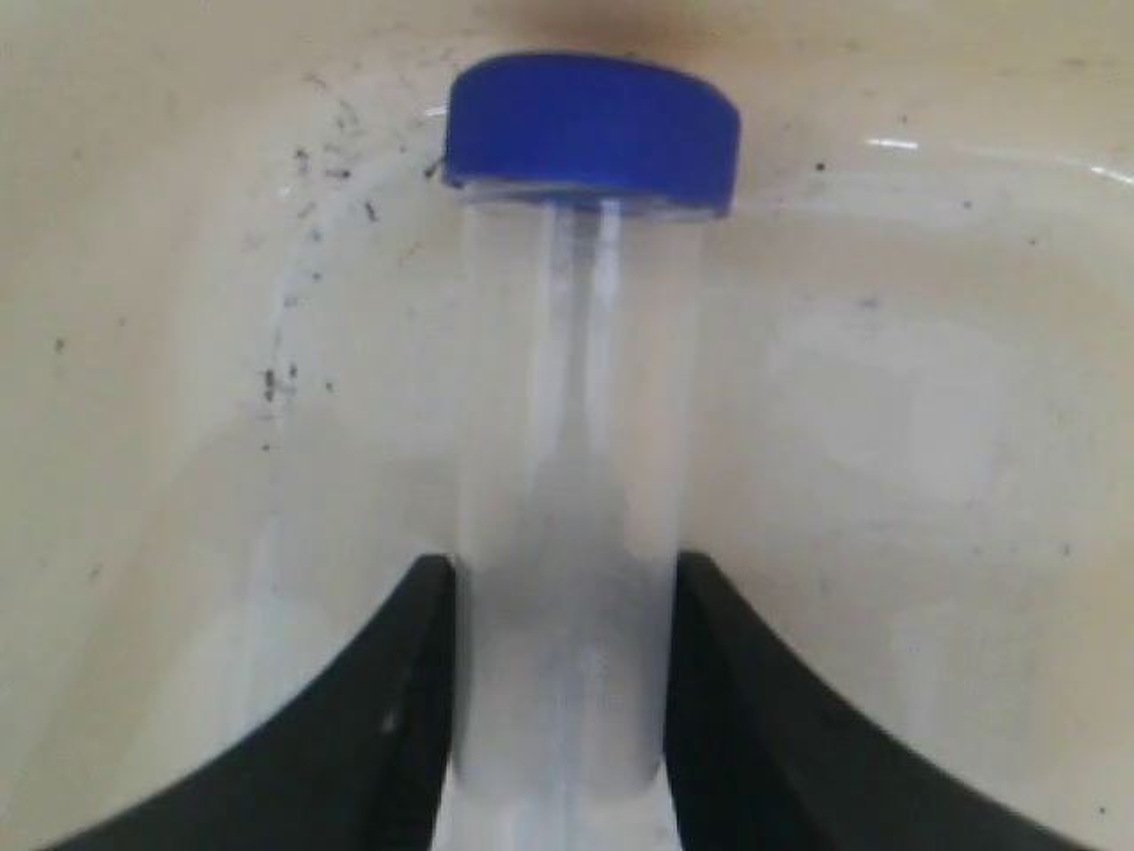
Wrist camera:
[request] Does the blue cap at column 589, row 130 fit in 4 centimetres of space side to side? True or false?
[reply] true
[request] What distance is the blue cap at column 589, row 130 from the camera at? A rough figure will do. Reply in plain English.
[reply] The distance from the camera to the blue cap at column 589, row 130 is 0.08 metres.
